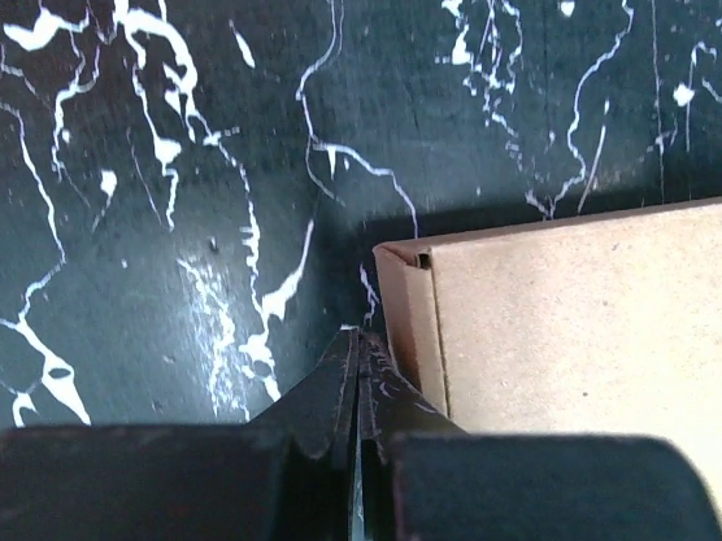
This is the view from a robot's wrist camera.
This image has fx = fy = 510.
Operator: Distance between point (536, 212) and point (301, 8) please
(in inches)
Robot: Around 3.9 in
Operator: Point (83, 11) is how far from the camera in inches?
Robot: Around 6.0 in
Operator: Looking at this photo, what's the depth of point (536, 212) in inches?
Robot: Around 6.7 in
